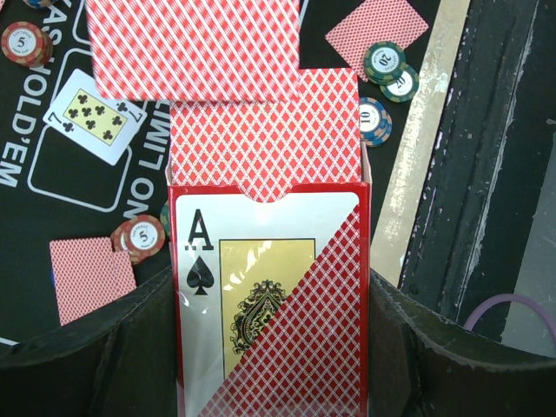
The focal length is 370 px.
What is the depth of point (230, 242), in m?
0.12
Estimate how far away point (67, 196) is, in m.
0.37
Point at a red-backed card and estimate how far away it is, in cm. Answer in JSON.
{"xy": [265, 147], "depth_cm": 11.9}
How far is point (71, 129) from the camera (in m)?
0.37
